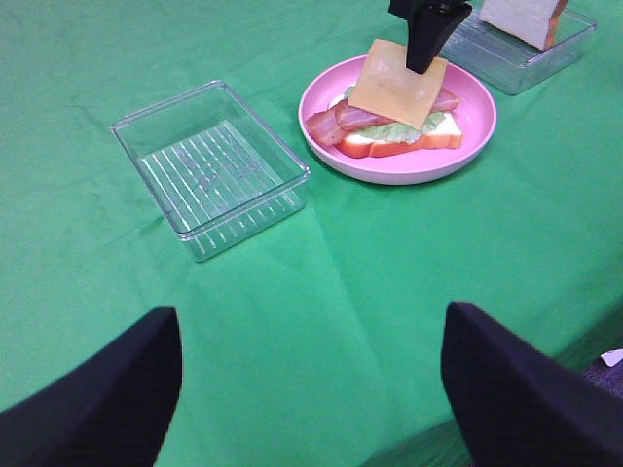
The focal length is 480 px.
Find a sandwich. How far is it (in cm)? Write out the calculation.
Pixel: (396, 109)
Edge pixels: (378, 40), (385, 155)
Size in pixels = √((385 − 378)² + (155 − 40)²) = 115 px
Actual size ≈ 12.5 cm
Distance from the camera = focal length × actual size / size in pixels = 480 × 12.5 / 115 = 52.2 cm
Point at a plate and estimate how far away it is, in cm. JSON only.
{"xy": [421, 165], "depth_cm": 50.0}
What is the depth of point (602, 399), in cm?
7.6
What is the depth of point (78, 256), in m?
0.458
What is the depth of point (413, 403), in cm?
35.1
